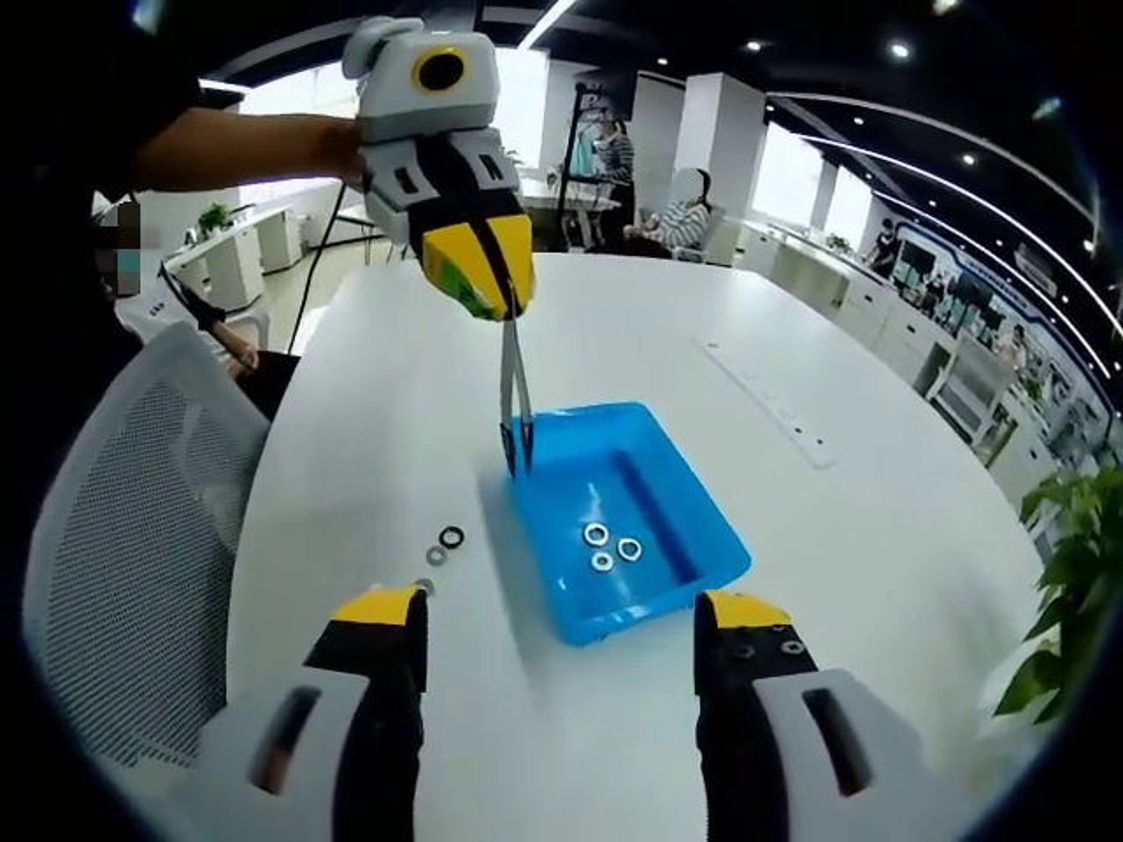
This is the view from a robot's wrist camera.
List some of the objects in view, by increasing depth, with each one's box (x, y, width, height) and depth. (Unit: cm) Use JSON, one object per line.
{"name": "black rubber ring", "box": [439, 526, 26, 23], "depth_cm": 24.9}
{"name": "metal washer", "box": [616, 537, 26, 24], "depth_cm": 25.5}
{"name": "metal washer", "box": [583, 521, 26, 26], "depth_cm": 26.3}
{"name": "blue plastic tray", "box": [512, 403, 239, 243], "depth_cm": 31.8}
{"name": "white plastic strip", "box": [693, 339, 144, 131], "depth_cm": 38.8}
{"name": "white cabinet", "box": [835, 300, 46, 51], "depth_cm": 185.9}
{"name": "white cabinet", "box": [256, 209, 46, 63], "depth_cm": 259.0}

